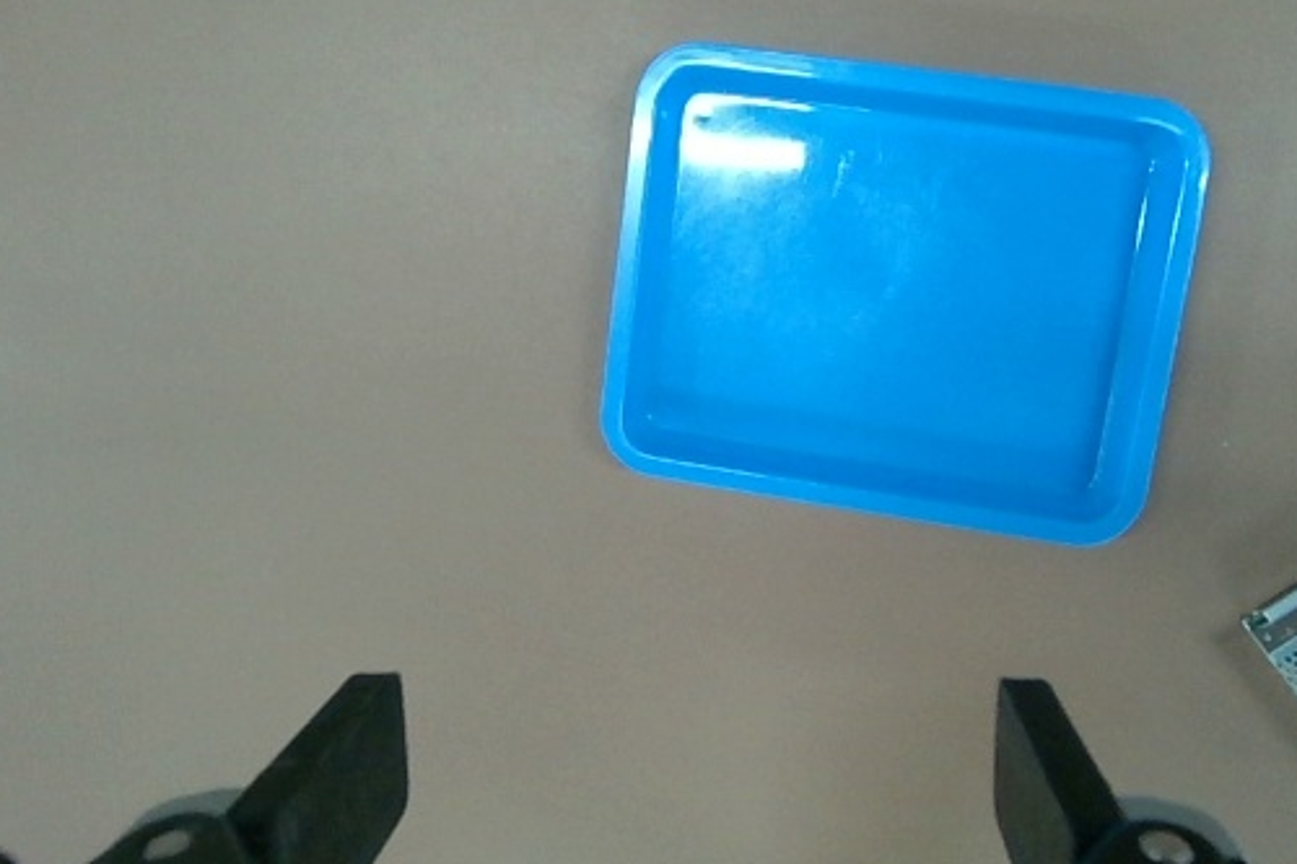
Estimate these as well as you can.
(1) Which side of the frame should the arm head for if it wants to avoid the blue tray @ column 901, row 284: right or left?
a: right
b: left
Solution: b
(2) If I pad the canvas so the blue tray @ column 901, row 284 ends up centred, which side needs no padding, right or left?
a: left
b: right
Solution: a
